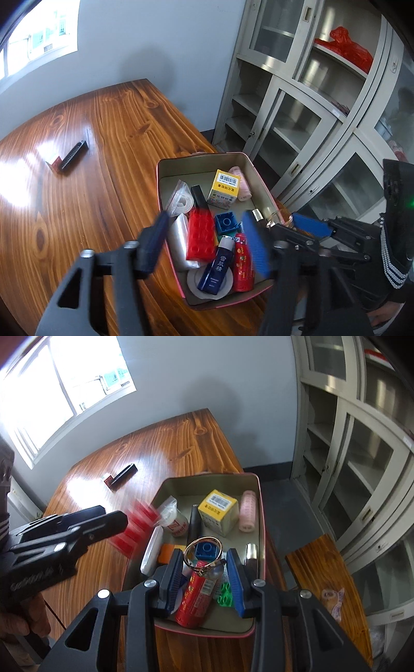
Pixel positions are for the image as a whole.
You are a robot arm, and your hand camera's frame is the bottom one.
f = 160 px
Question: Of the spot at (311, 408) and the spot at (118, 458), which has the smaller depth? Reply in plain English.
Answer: Comparing how far the spot at (311, 408) and the spot at (118, 458) are from the camera, the nearer is the spot at (118, 458).

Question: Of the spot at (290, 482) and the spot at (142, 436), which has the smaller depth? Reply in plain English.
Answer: Comparing how far the spot at (290, 482) and the spot at (142, 436) are from the camera, the nearer is the spot at (142, 436).

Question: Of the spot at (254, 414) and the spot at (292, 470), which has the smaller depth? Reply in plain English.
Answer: Comparing how far the spot at (254, 414) and the spot at (292, 470) are from the camera, the nearer is the spot at (254, 414).

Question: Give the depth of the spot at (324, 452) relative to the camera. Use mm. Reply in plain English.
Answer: In this image, the depth of the spot at (324, 452) is roughly 936 mm.

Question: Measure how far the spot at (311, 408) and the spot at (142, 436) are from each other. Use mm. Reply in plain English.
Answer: The distance from the spot at (311, 408) to the spot at (142, 436) is 1064 mm.

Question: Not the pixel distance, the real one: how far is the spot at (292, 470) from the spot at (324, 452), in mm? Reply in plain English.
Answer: Between the spot at (292, 470) and the spot at (324, 452), the distance is 345 mm.

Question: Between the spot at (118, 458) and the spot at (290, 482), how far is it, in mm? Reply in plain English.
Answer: distance from the spot at (290, 482) to the spot at (118, 458) is roughly 1300 mm

